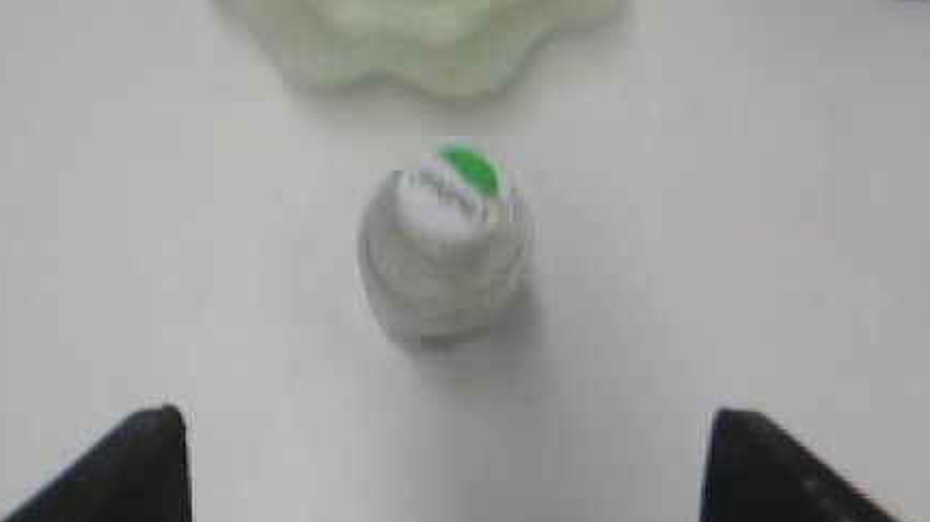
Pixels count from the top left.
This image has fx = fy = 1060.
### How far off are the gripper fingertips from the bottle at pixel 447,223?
~6.9 inches

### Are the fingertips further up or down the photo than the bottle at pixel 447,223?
down

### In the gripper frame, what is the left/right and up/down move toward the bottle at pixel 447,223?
0.2 inches to the right; 1.5 inches down

